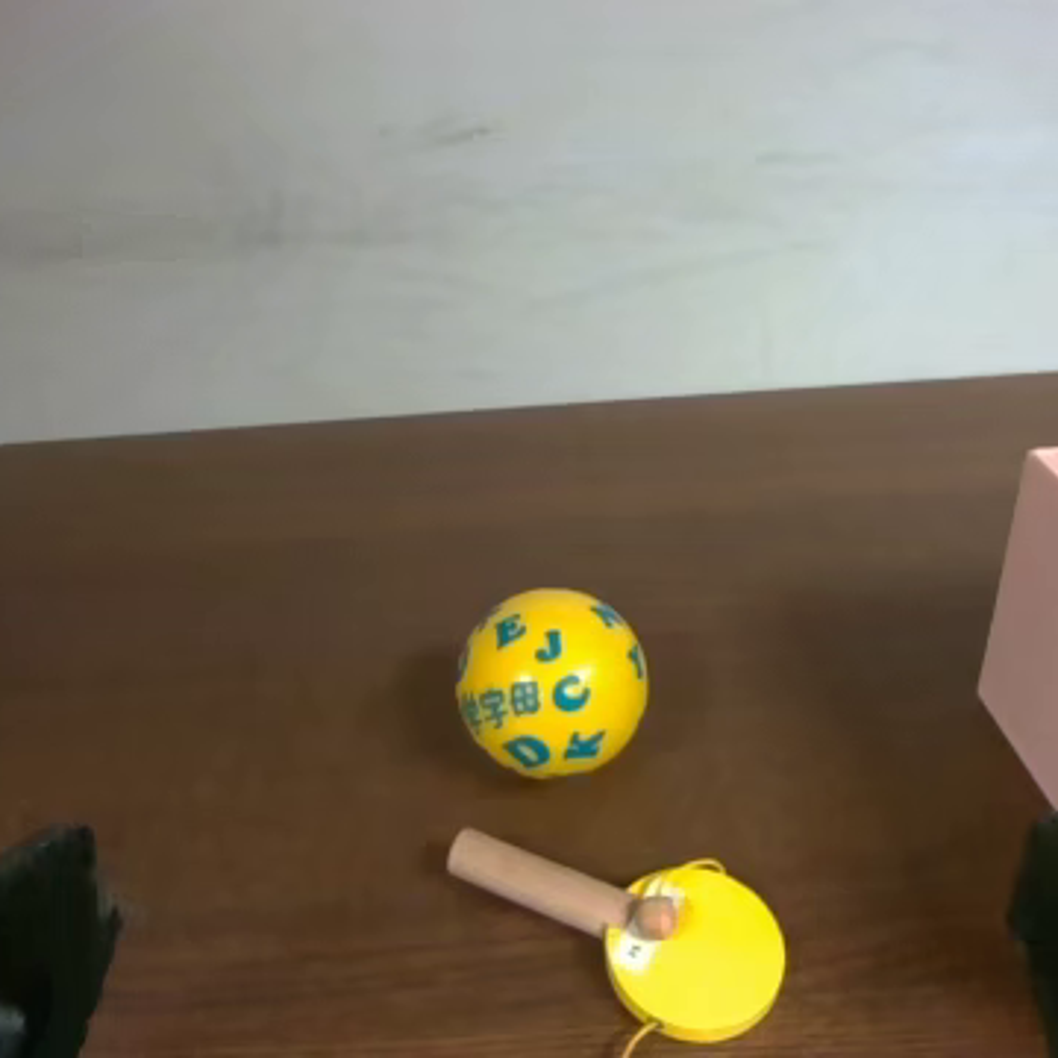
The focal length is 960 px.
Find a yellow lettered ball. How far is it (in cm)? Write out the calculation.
Position in the image: (551, 671)
Edge pixels: (551, 589), (551, 777)
Apparent size = 777 − 589 = 188 px
Actual size ≈ 6.5 cm
Depth = focal length × actual size ÷ apparent size = 960 × 6.5 ÷ 188 = 33.2 cm
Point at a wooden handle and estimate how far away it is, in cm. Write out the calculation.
Position in the image: (589, 906)
Edge pixels: (450, 849), (627, 920)
Apparent size = √((627 − 450)² + (920 − 849)²) = 191 px
Actual size ≈ 5.8 cm
Depth = focal length × actual size ÷ apparent size = 960 × 5.8 ÷ 191 = 29.2 cm
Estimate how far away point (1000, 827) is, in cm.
30.9
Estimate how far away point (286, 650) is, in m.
0.41
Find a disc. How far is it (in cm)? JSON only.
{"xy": [695, 980], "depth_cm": 25.6}
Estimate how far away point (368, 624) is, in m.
0.42
